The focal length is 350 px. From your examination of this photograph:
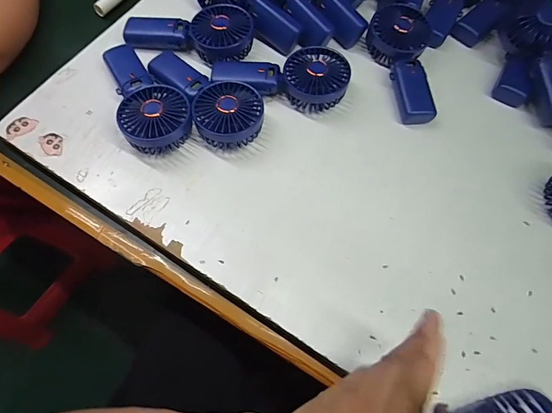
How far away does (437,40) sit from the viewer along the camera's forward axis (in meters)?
0.55

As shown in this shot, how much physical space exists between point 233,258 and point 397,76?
13.12 inches

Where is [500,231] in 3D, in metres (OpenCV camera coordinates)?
(0.270, 0.030, 0.445)

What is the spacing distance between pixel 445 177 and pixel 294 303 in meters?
0.26

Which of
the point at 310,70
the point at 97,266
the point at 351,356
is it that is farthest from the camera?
the point at 97,266

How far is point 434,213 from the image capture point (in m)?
0.45

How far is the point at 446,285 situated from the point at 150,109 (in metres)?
0.40

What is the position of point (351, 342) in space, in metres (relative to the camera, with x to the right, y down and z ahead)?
(0.077, 0.141, 0.373)

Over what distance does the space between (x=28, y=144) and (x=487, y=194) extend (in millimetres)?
584

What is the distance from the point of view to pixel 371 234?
0.42 m

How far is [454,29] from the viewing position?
564 mm

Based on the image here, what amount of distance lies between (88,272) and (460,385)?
977 mm

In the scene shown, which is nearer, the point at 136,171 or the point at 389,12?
the point at 136,171

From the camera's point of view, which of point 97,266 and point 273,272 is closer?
point 273,272

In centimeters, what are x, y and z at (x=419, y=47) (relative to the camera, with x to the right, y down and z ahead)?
(19.9, -22.4, 50.3)

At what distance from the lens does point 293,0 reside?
1.652 ft

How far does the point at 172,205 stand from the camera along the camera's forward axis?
415 millimetres

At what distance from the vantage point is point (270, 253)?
397mm

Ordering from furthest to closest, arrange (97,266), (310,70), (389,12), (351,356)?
(97,266)
(389,12)
(310,70)
(351,356)

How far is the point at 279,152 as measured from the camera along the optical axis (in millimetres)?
455

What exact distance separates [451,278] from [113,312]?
97.3cm

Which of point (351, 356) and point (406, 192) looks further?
point (406, 192)

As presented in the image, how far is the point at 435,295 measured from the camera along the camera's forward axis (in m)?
0.40
